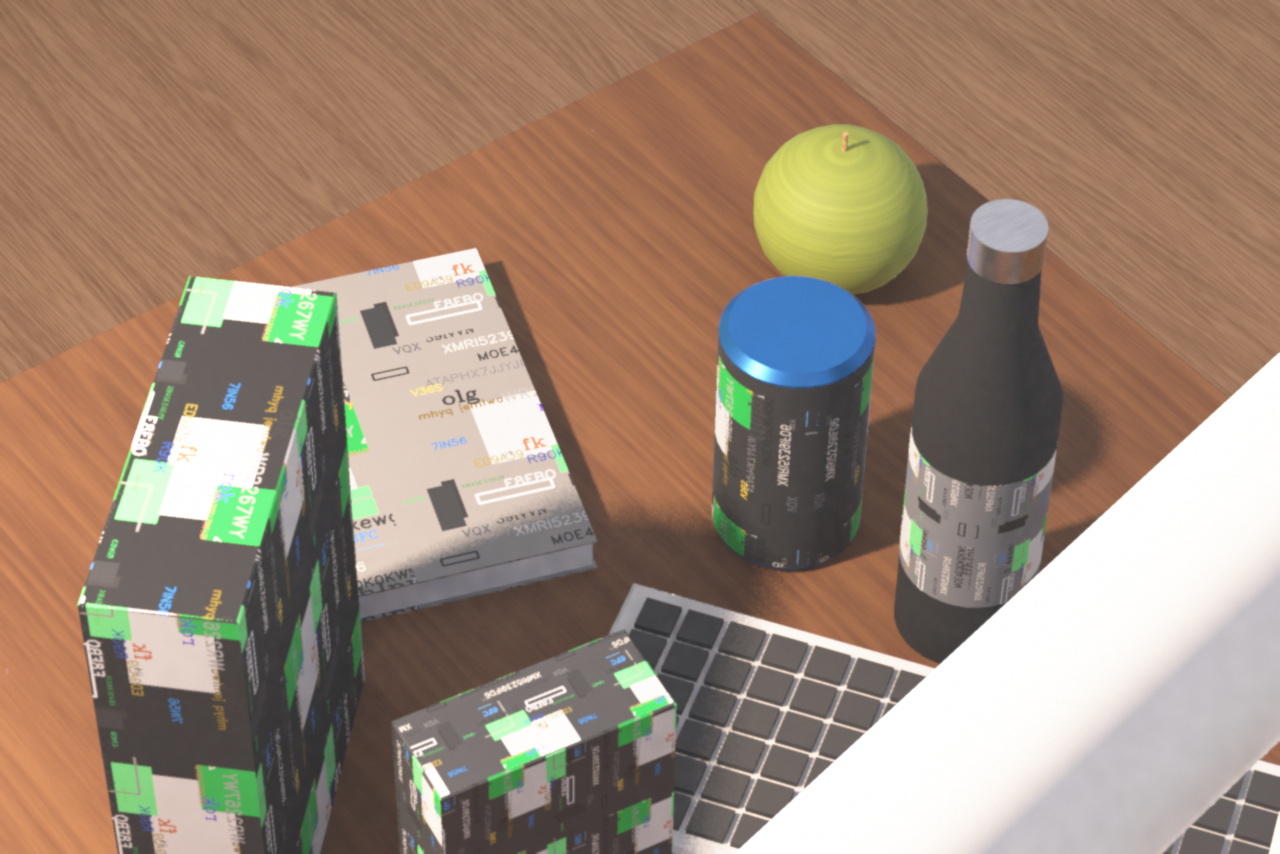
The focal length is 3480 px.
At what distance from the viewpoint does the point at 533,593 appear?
4.975 feet

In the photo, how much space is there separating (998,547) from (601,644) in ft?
0.765

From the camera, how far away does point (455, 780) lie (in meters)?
1.225

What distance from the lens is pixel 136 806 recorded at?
4.220 feet

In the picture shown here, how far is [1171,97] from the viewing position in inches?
117.97

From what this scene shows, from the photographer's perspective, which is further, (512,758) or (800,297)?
(800,297)

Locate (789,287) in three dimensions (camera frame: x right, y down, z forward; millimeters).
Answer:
(63, -59, 1475)

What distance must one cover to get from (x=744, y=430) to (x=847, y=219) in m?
0.164

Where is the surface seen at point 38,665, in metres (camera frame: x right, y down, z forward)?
(-0.257, 0.102, 1.485)

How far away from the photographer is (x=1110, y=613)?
83.8 cm

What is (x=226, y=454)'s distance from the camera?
1256mm

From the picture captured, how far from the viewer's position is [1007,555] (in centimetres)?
144.0

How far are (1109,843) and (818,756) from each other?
0.612 m

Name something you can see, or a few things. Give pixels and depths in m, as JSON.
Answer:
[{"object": "box", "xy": [230, 584], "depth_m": 1.213}, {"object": "can", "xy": [791, 421], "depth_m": 1.455}]

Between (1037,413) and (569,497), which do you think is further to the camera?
(569,497)

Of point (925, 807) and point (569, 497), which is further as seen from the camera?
point (569, 497)

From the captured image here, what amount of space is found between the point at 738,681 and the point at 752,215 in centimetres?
30.7

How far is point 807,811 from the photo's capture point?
2.731 feet
